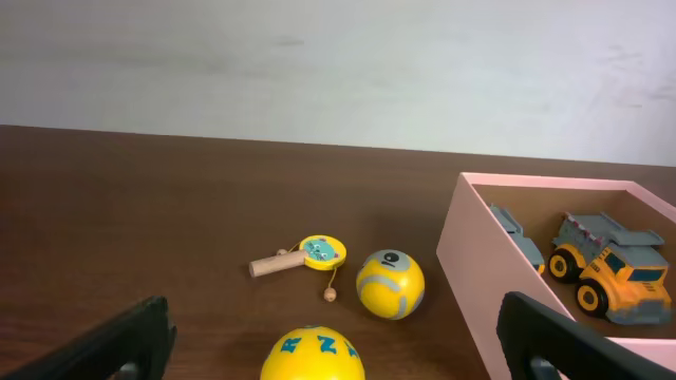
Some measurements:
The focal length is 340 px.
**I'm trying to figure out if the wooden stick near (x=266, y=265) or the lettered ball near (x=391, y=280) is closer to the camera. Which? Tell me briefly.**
I'd say the lettered ball.

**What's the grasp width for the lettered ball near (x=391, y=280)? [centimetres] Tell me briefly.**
5.4 cm or so.

